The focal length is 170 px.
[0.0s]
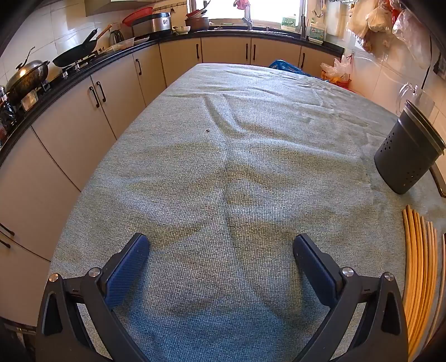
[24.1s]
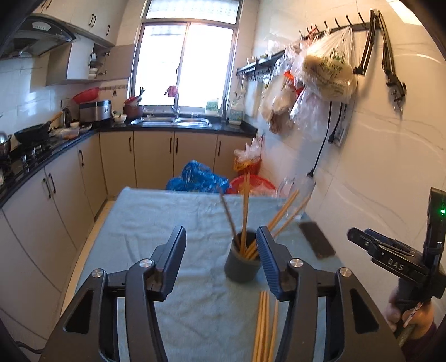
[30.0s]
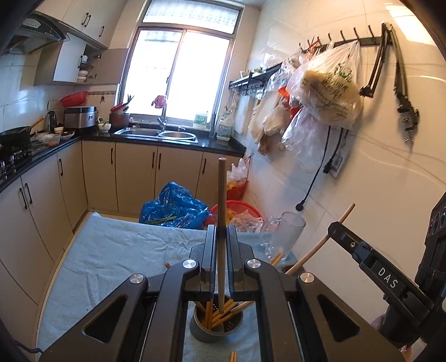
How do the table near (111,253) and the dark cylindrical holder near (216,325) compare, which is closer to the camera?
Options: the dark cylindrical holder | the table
the dark cylindrical holder
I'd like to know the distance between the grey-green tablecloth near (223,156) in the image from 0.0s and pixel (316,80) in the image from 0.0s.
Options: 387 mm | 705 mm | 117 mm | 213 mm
387 mm
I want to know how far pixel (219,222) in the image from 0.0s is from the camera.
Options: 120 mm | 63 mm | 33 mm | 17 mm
120 mm
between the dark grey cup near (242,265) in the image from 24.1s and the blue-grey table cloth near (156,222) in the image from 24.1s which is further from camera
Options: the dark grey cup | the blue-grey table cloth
the blue-grey table cloth
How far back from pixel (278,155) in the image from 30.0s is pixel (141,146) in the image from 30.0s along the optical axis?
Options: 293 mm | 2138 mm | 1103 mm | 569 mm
293 mm
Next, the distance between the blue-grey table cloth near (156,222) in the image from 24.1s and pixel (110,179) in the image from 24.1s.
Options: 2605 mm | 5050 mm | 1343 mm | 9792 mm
1343 mm
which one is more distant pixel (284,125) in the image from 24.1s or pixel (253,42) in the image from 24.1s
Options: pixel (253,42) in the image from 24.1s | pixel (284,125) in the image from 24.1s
pixel (253,42) in the image from 24.1s
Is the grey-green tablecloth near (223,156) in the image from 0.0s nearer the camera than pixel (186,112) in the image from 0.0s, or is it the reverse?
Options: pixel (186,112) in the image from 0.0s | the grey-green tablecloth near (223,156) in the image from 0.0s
the grey-green tablecloth near (223,156) in the image from 0.0s
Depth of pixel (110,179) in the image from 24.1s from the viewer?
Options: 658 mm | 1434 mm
1434 mm
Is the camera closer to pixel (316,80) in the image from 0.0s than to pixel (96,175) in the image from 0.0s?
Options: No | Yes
No
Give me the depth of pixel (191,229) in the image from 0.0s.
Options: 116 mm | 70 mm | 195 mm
116 mm
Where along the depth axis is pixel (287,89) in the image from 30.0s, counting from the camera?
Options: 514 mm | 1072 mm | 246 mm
514 mm
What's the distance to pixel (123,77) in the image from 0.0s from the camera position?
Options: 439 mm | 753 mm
753 mm
